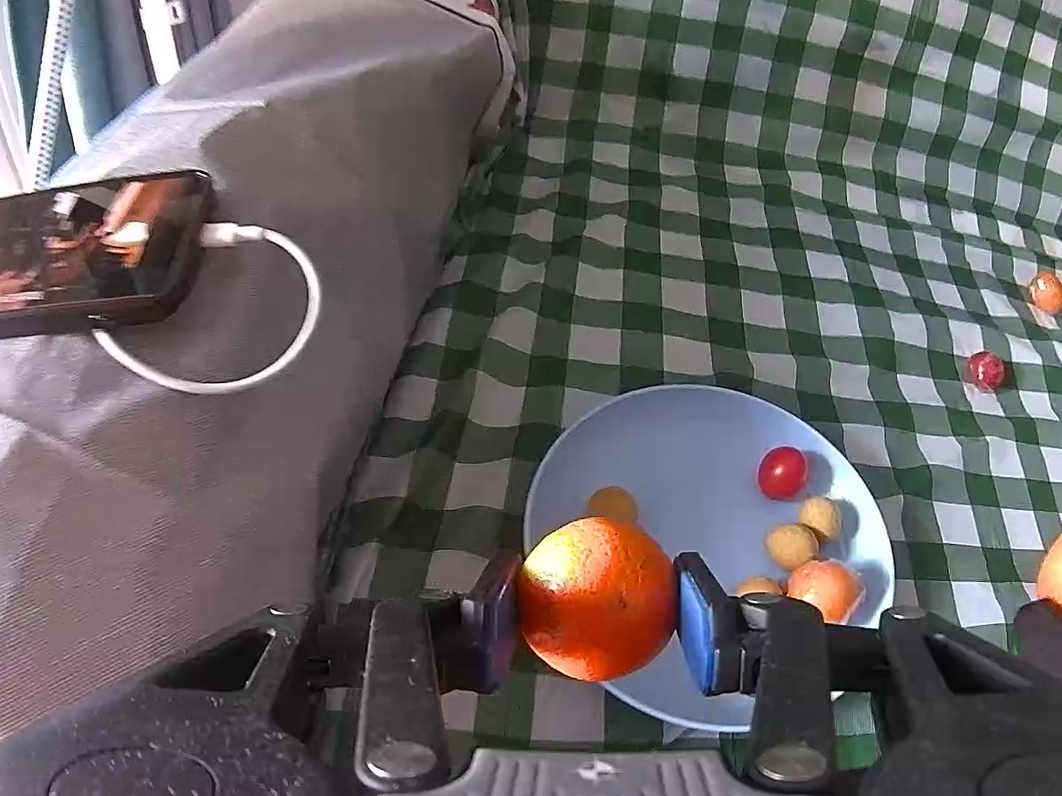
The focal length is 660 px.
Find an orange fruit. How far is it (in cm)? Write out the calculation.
Pixel: (597, 594)
Endpoints: (597, 517), (597, 680)
Size in pixels = 680 − 517 = 163 px
Actual size ≈ 3.3 cm
Distance = focal length × actual size / size in pixels = 660 × 3.3 / 163 = 13.4 cm
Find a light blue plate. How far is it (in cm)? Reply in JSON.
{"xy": [687, 449], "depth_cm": 37.0}
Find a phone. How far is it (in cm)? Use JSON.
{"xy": [107, 252], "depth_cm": 18.9}
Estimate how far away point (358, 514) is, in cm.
31.6
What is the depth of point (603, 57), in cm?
54.6
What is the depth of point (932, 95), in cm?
54.3
